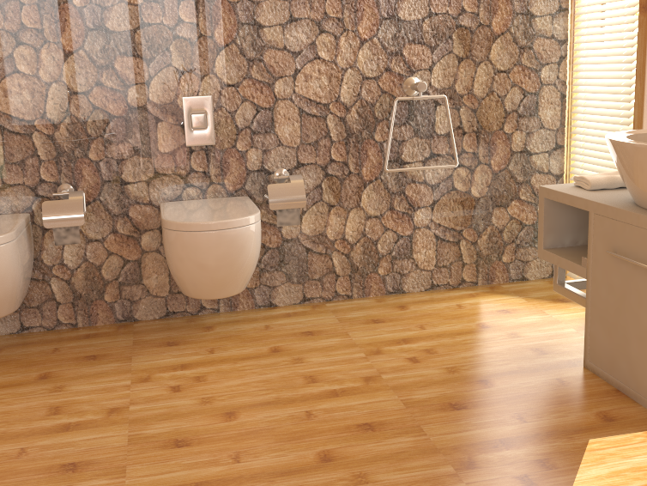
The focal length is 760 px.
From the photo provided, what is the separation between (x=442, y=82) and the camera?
328 centimetres

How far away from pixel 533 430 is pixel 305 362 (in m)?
0.86

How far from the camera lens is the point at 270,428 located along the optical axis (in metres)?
2.23

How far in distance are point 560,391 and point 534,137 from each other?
54.9 inches

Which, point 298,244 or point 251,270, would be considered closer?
point 251,270

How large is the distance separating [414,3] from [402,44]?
173 millimetres

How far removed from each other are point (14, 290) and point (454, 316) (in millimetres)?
1719

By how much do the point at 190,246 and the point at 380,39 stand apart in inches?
47.9

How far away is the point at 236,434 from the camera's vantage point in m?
2.20

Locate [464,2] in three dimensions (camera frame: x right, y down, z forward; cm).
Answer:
(60, -102, 323)

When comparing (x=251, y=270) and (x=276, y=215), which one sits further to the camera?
(x=276, y=215)

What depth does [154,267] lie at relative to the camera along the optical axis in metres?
3.17

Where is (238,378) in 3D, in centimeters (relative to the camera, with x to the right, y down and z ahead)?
(-29, 46, 260)

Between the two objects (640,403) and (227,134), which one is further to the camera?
(227,134)

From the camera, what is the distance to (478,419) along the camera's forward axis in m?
2.25

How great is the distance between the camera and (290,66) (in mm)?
3123

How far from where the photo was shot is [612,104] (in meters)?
3.17

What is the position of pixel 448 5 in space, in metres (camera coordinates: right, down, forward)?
(0.52, -1.00, 3.22)

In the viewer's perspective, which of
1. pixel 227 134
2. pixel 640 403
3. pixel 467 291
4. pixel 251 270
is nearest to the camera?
pixel 640 403

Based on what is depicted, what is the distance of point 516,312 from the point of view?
10.4 ft

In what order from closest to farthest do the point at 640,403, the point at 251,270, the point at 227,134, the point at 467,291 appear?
the point at 640,403, the point at 251,270, the point at 227,134, the point at 467,291

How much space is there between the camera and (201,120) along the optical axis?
3.08m

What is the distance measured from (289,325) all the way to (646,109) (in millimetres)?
1619
